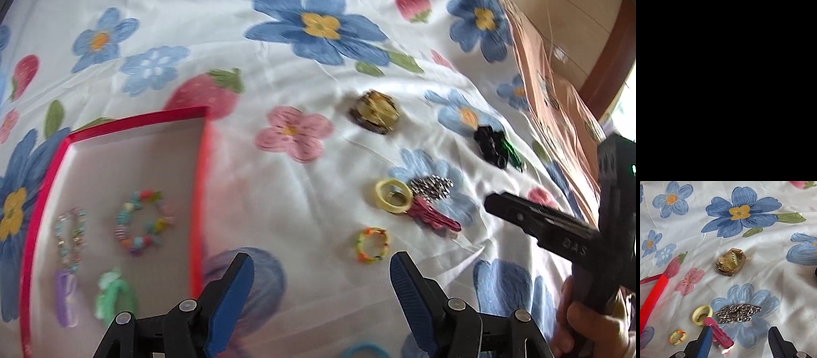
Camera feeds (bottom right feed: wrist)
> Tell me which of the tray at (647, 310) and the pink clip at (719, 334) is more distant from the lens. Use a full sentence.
Checking the tray at (647, 310) against the pink clip at (719, 334), the farther from the camera turns out to be the tray.
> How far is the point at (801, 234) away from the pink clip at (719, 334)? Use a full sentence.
The estimated distance from the pink clip at (719, 334) to the point at (801, 234) is 25.1 cm.
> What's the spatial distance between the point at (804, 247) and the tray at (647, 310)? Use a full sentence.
The vector from the point at (804, 247) to the tray at (647, 310) has a length of 35.3 cm.
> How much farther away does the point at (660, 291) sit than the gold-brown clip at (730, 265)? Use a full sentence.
Measured from the camera, the point at (660, 291) sits behind the gold-brown clip at (730, 265) by 6.0 cm.
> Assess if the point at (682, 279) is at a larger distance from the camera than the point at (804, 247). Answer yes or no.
yes
